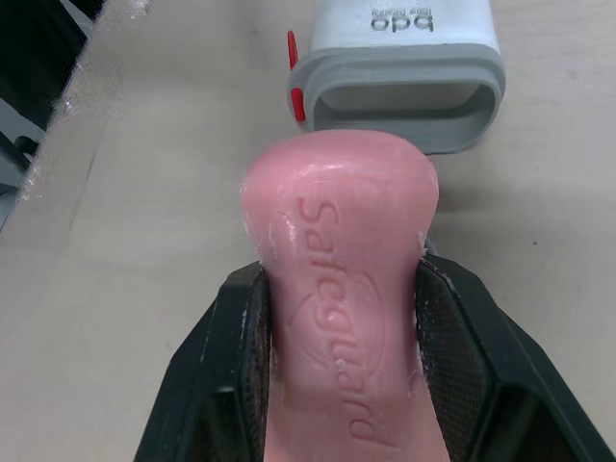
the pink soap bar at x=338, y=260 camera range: 8 centimeters.
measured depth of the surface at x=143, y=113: 17 centimeters.
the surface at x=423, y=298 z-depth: 8 centimeters.
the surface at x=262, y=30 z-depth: 18 centimeters.
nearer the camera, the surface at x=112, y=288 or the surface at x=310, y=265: The surface at x=310, y=265.
